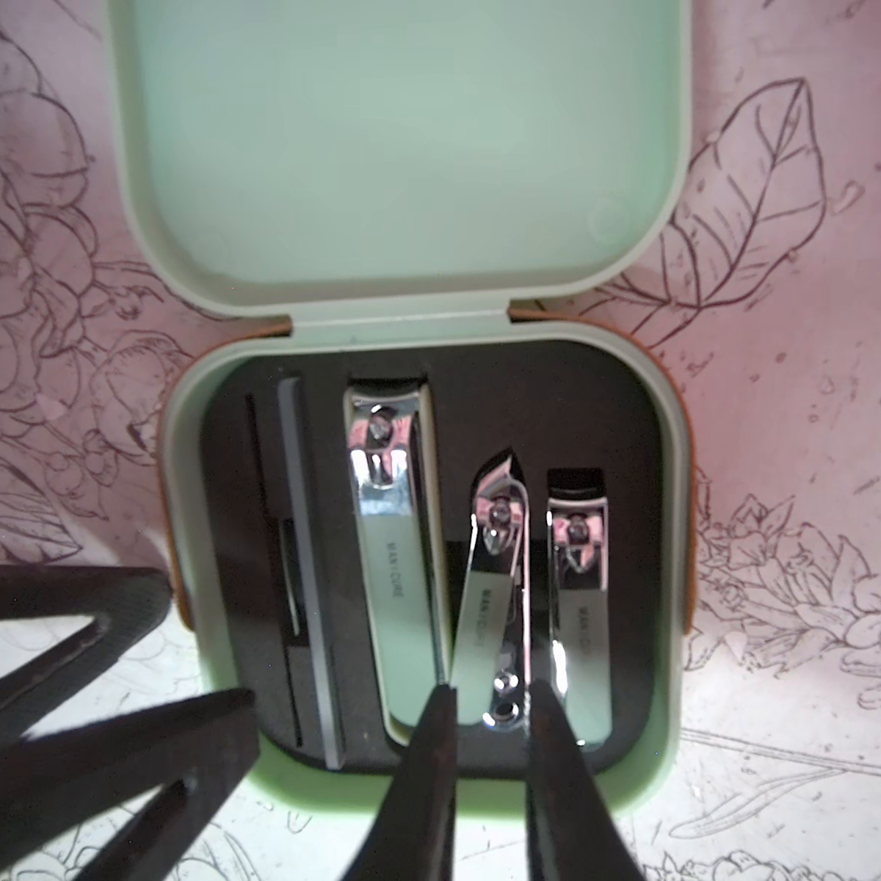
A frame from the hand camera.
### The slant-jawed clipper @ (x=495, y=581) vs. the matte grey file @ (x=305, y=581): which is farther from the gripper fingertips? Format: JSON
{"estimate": "matte grey file"}

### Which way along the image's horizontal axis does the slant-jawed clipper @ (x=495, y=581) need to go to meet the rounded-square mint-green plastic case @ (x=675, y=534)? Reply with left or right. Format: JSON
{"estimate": "right"}

